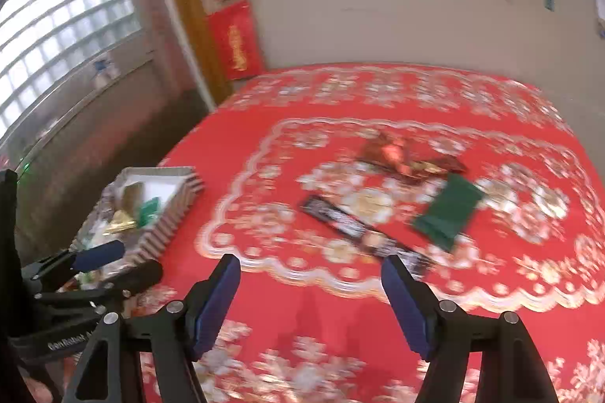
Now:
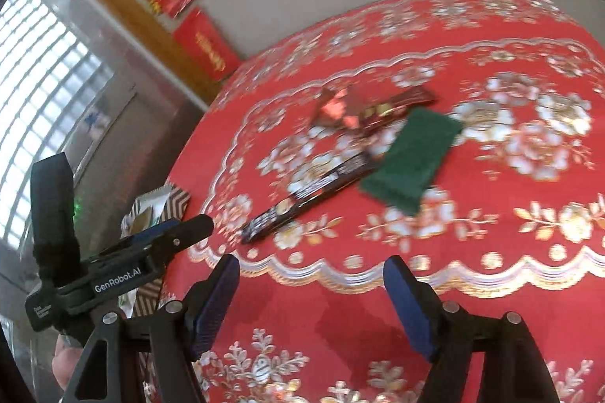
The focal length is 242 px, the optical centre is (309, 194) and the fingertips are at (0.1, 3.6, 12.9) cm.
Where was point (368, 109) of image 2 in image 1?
[415, 163]
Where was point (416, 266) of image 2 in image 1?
[451, 287]
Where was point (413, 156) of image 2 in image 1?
[453, 210]
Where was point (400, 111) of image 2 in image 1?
[443, 173]
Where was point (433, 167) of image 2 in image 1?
[464, 220]
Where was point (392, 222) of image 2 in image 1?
[435, 255]
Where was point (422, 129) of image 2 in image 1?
[460, 192]
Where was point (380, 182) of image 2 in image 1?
[428, 223]
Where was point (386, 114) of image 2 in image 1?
[433, 172]
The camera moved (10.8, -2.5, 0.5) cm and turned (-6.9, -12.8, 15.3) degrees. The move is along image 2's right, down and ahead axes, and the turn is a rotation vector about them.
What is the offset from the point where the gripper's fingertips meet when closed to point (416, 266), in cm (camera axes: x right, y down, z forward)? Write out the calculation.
Same point in image 1: (451, 287)
Lens distortion: too large to triangulate
Depth by eye ≈ 14.2 cm
Right of the camera ≈ 7.0 cm
Down from the camera ≈ 4.7 cm
Offset = (right, down, depth) − fingertips = (7.0, 4.7, 14.2) − (0.1, 3.6, 12.9) = (6.9, 1.1, 1.3) cm
Would the fingertips close on that exact spot? no
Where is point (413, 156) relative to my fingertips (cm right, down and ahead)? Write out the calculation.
Same point in image 1: (453, 210)
Lens distortion: too large to triangulate
Depth by eye ≈ 17.3 cm
Right of the camera ≈ 8.0 cm
Down from the camera ≈ -2.9 cm
Offset = (right, down, depth) − fingertips = (8.0, -2.9, 17.3) − (0.1, 3.6, 12.9) = (7.9, -6.5, 4.4) cm
Would the fingertips close on that exact spot? no
